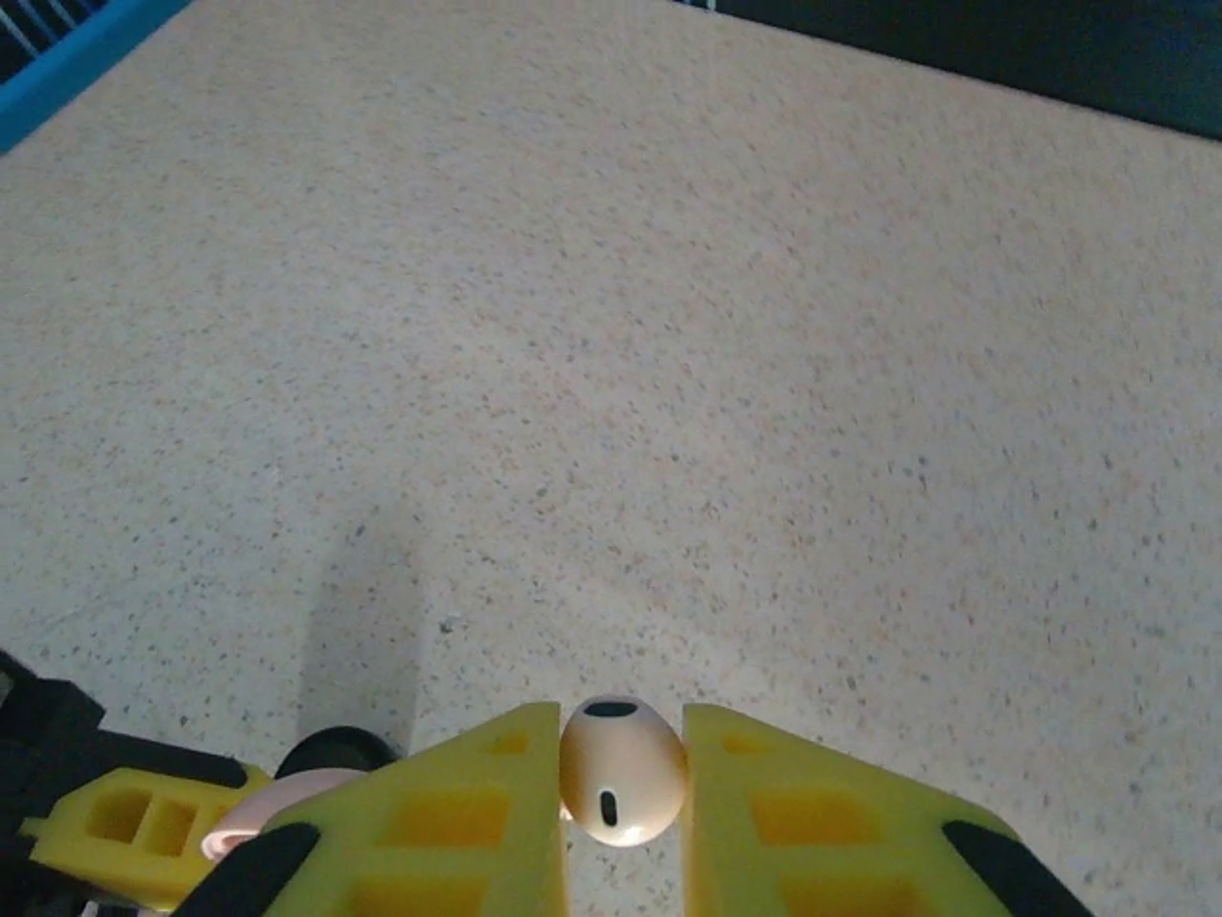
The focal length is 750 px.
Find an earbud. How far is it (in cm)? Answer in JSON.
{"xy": [621, 753], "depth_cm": 8.1}
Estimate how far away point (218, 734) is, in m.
0.307
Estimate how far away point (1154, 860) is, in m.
0.256
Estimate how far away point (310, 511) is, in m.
0.351
